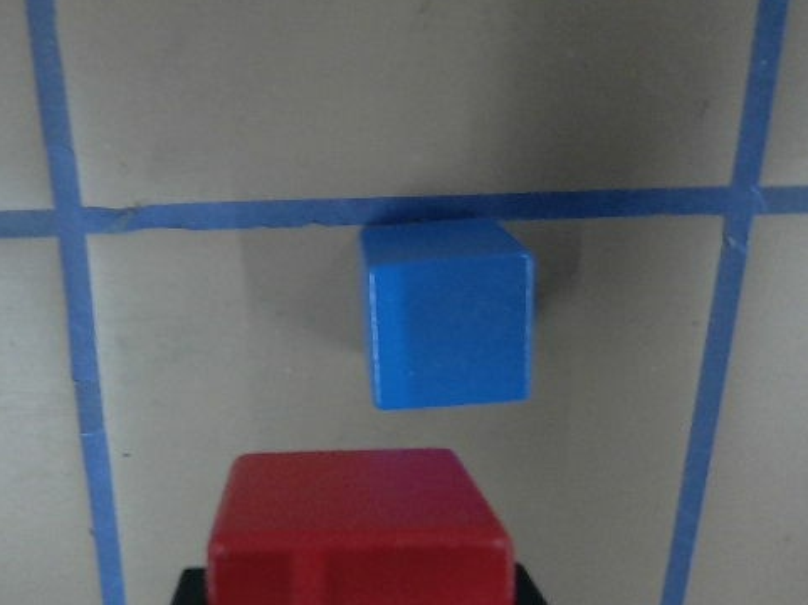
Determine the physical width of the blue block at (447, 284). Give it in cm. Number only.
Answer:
5.0
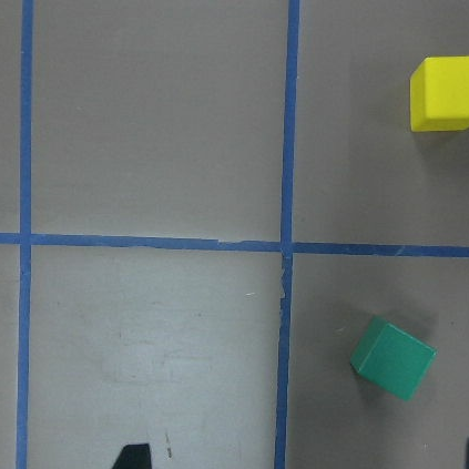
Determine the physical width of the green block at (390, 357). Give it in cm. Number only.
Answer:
5.9
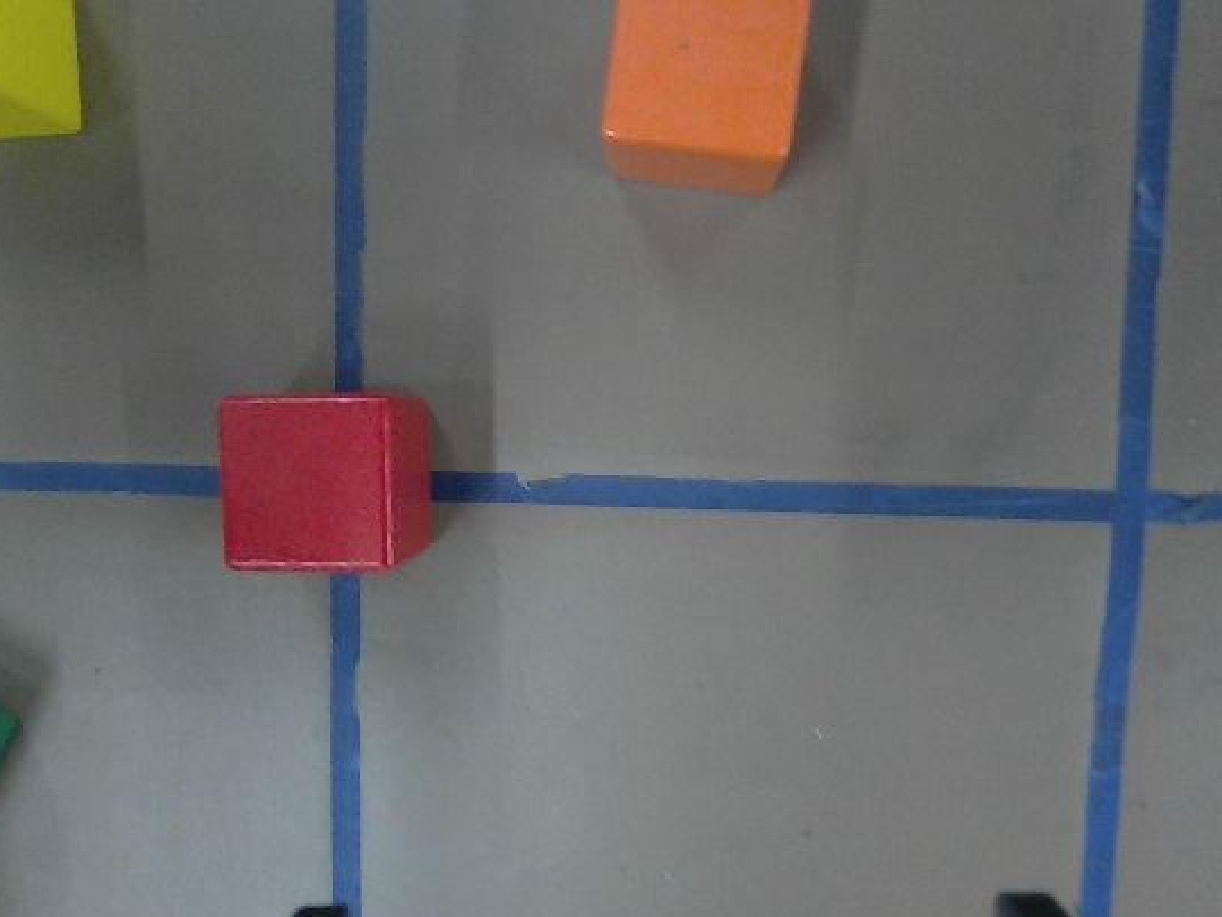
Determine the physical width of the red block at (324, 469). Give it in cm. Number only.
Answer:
6.0
